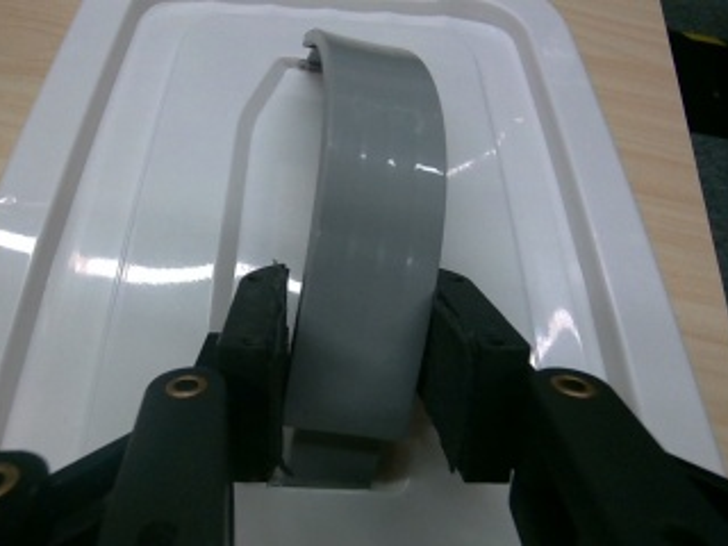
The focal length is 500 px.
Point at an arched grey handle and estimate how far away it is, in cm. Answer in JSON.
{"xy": [376, 214], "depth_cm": 8.0}
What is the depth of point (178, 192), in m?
0.135
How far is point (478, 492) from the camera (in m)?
0.109
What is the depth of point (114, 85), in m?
0.153
